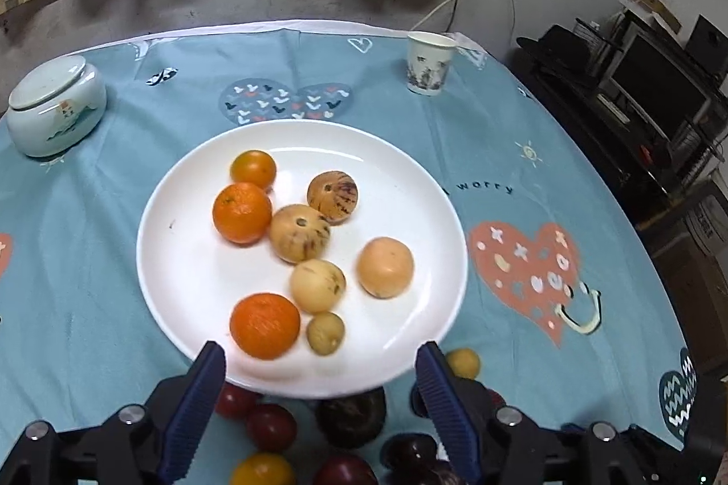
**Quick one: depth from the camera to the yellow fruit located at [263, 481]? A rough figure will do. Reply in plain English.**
The camera is separated from the yellow fruit located at [263, 481] by 16 centimeters.

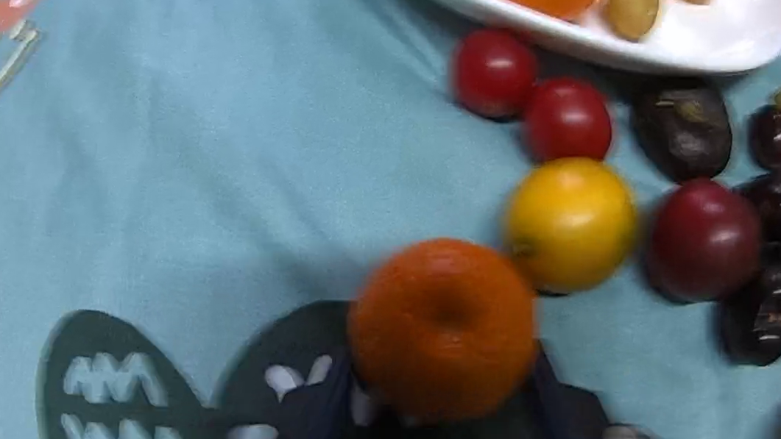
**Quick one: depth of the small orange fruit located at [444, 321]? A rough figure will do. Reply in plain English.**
The camera is separated from the small orange fruit located at [444, 321] by 10 centimeters.

